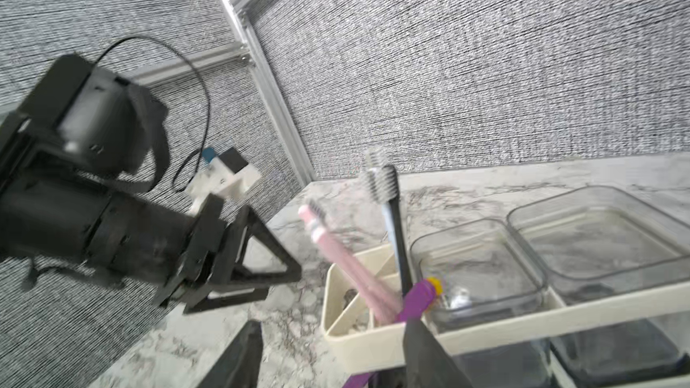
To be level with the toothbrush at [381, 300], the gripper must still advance 0.067 meters.
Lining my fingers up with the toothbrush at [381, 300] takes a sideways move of 0.032 meters to the right.
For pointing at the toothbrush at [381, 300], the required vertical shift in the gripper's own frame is down.
